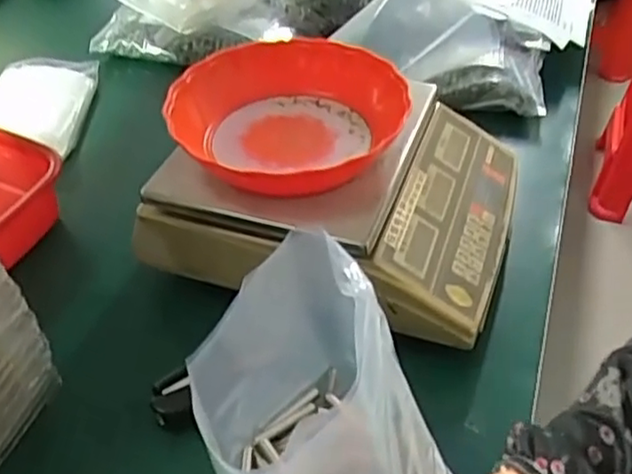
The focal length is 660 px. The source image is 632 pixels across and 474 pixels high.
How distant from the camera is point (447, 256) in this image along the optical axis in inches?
22.73

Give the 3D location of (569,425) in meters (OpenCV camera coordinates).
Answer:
(0.126, 0.094, 0.330)

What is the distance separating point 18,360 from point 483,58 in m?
0.646

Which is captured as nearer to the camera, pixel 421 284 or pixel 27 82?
pixel 421 284

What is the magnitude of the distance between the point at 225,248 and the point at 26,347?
0.579ft

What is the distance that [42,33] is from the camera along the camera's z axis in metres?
1.334

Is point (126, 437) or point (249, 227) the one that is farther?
point (126, 437)

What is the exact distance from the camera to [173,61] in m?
0.976

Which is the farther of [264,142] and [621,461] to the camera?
[264,142]

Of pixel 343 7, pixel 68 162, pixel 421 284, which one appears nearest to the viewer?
pixel 421 284

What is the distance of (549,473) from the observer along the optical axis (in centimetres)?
31.1

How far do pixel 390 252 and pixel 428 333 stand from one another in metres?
0.074

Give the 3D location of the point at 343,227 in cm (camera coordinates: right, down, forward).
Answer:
(2.3, -0.8, 53.9)

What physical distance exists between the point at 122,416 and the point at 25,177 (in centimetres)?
29.7

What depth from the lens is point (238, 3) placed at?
1.075 m

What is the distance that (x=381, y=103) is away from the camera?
60.4cm

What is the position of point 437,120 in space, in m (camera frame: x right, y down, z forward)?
(0.124, -0.120, 0.683)

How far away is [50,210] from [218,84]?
9.11 inches

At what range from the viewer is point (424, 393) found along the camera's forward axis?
1.921ft

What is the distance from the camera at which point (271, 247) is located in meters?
0.560

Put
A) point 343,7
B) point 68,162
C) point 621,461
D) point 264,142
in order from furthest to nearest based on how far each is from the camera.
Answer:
point 343,7
point 68,162
point 264,142
point 621,461

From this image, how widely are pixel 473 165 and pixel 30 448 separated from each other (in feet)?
1.648

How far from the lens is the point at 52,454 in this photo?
623mm
